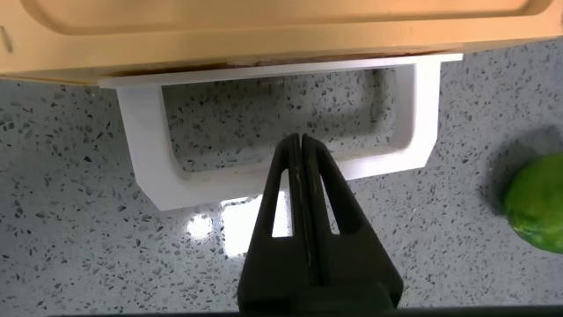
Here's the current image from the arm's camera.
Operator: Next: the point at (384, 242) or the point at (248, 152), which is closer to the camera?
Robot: point at (248, 152)
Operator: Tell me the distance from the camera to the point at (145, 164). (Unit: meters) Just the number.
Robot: 0.113
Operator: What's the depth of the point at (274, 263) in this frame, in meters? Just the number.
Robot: 0.070
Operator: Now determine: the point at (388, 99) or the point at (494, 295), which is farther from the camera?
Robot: point at (494, 295)
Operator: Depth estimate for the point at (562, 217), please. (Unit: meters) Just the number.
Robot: 0.176
